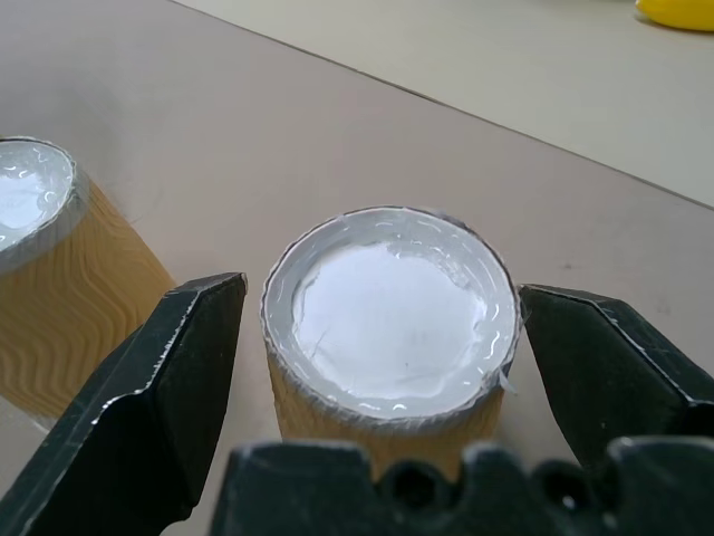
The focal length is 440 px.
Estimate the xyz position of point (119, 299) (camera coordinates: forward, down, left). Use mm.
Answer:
(137, 11, 74)

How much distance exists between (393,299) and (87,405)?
61 millimetres

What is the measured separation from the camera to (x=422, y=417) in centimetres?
7.1

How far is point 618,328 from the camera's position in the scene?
0.069 m

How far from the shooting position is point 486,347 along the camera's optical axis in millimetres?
83

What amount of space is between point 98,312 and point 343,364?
90mm

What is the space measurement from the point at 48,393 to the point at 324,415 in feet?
0.357

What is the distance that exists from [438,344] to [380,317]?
0.047 ft

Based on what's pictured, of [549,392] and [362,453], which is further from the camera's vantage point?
[549,392]

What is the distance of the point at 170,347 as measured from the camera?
0.063 metres

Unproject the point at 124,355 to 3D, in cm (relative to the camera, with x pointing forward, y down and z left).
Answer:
(6.2, 1.3, 3.3)

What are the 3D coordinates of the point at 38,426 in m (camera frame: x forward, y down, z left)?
(0.147, 0.055, 0.107)

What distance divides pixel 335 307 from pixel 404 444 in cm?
3.4

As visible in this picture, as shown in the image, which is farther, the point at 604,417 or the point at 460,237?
the point at 460,237

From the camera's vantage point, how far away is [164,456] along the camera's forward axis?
6.1cm

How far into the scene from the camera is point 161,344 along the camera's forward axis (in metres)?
0.063

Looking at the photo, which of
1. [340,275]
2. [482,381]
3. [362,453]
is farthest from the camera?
[340,275]

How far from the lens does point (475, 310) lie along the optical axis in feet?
0.302

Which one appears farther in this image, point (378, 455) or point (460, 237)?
point (460, 237)

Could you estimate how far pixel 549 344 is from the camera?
93 millimetres

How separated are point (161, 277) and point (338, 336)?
10.0 centimetres

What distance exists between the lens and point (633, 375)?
0.065m

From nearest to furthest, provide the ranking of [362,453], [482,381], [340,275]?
[362,453] < [482,381] < [340,275]
